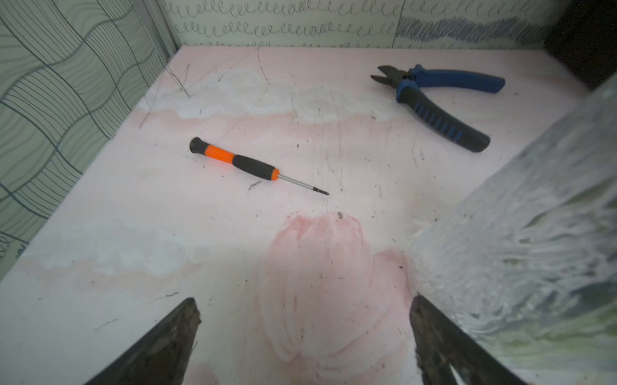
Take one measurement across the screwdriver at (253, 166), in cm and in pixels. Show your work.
Physical span ≈ 13.3 cm
Edge pixels: (190, 142), (316, 191)
Span in pixels = √((316 − 190)² + (191 − 142)²) = 135 px
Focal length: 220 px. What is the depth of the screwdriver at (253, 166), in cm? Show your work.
Distance from the camera = focal length × physical span ÷ span in pixels = 220 × 13.3 ÷ 135 = 21.7 cm
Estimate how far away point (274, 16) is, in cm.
34.9
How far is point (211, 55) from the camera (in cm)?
33.7
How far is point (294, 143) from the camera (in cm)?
23.0
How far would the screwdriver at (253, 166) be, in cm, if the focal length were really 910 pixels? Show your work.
Distance from the camera = focal length × physical span ÷ span in pixels = 910 × 13.3 ÷ 135 = 89.7 cm
